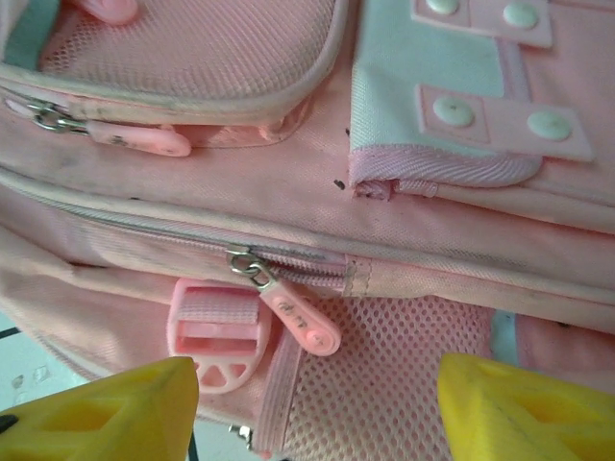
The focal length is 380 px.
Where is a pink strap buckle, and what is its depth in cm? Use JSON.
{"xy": [218, 326], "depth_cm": 11.9}
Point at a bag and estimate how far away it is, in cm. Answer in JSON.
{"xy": [317, 302], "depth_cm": 12.7}
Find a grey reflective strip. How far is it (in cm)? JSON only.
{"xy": [29, 37], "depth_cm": 11.5}
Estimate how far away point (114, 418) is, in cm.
6.3
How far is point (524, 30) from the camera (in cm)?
15.8
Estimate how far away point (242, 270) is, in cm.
11.5
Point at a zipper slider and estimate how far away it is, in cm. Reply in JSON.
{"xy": [314, 331], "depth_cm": 11.6}
